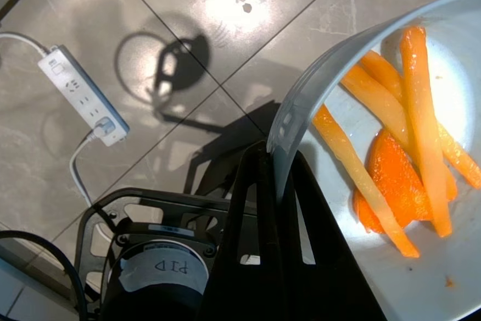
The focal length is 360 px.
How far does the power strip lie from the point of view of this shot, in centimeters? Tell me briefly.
Around 69.2 cm.
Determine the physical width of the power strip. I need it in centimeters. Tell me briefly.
Roughly 6.1 cm.
